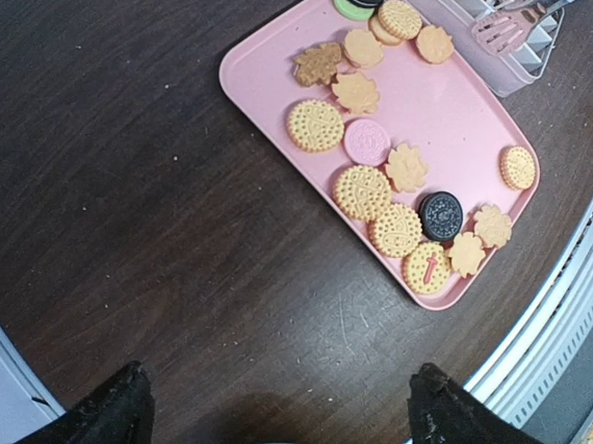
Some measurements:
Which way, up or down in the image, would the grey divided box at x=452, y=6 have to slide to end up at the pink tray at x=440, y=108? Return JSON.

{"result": "down"}

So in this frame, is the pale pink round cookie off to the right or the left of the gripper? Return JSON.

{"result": "right"}

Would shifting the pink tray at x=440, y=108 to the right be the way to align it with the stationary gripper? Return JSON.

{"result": false}

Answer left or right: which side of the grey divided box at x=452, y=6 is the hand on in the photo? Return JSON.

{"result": "left"}

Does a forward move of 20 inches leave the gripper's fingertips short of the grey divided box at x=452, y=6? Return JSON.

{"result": false}

